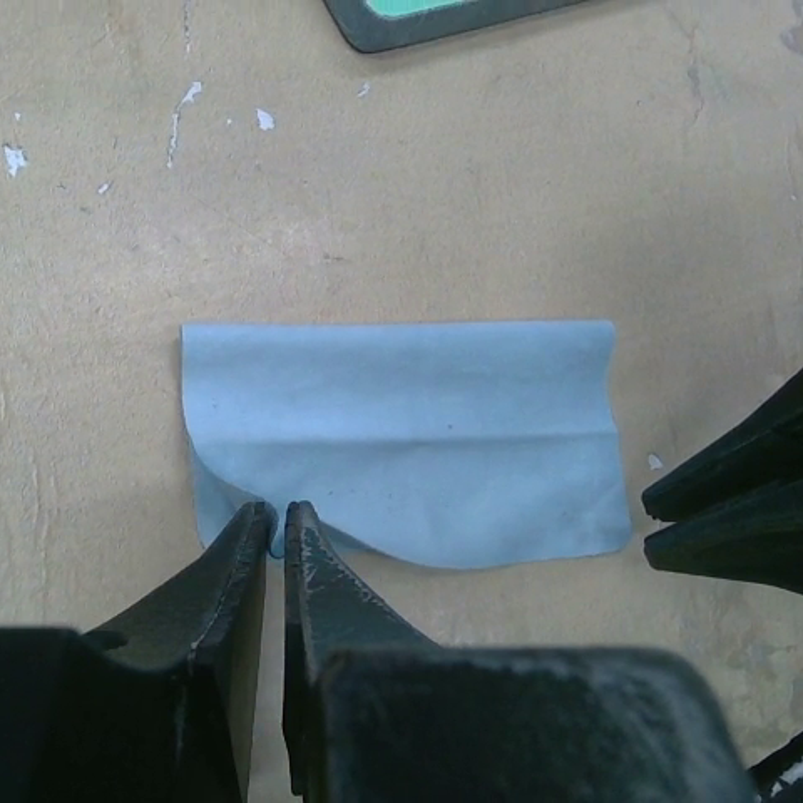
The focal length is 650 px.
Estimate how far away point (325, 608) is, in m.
0.087
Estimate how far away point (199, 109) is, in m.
0.187
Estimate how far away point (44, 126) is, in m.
0.171
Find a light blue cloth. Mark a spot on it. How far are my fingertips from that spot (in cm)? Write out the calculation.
Where the fingertips would meet: pixel (276, 517), depth ≈ 14.8 cm
Light blue cloth: pixel (447, 444), depth ≈ 18.8 cm
Ahead = object depth − fingertip depth = 18.8 − 14.8 = 4.0 cm
Right of the fingertips ≈ 4.7 cm
Down from the fingertips ≈ -1.4 cm
Distance = √(ahead² + right² + down²) = √(4.0² + 4.7² + (-1.4)²) = 6.3 cm
